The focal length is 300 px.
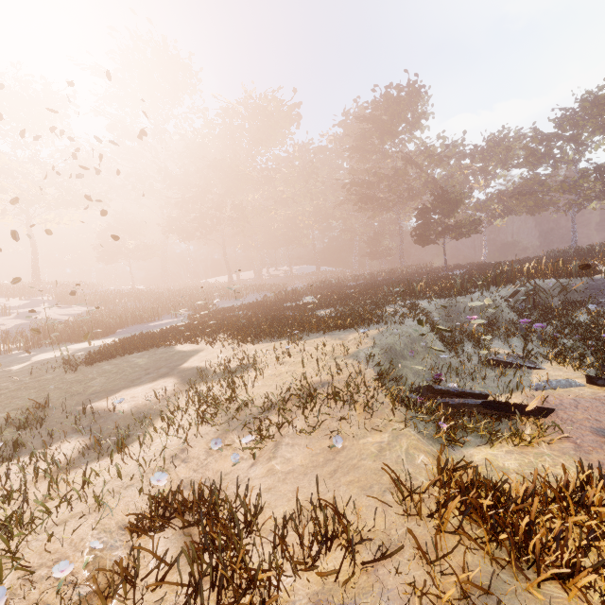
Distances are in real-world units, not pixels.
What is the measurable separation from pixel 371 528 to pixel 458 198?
34.4 m

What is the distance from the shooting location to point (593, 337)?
9.12 meters

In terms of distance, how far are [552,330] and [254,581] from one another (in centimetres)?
1252

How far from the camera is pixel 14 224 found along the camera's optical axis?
217ft

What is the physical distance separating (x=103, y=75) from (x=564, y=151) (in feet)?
222

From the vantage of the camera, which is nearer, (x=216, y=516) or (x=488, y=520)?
(x=488, y=520)

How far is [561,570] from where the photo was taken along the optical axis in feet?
8.65

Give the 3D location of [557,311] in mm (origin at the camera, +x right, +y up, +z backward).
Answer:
(10817, -381, -12844)

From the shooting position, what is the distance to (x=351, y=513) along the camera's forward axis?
3.69 meters

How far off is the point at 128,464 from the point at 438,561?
484 centimetres

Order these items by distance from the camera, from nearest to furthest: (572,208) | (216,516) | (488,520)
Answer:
1. (488,520)
2. (216,516)
3. (572,208)

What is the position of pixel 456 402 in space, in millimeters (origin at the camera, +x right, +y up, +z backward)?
(3031, -1968, -5969)

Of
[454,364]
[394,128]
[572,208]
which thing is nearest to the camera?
[454,364]

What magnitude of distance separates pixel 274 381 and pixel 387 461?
347 cm

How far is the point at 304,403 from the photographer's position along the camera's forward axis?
5.83m

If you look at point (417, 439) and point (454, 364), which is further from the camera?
point (454, 364)

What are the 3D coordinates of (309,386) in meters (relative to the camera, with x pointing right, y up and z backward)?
(0.15, -1.73, -6.25)

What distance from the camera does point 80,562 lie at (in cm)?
368

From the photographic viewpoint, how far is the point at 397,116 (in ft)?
140

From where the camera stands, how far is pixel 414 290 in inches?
688

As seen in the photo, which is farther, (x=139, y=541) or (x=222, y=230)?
(x=222, y=230)

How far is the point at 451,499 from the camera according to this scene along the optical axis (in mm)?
3422

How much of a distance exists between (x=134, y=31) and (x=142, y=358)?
2235 inches
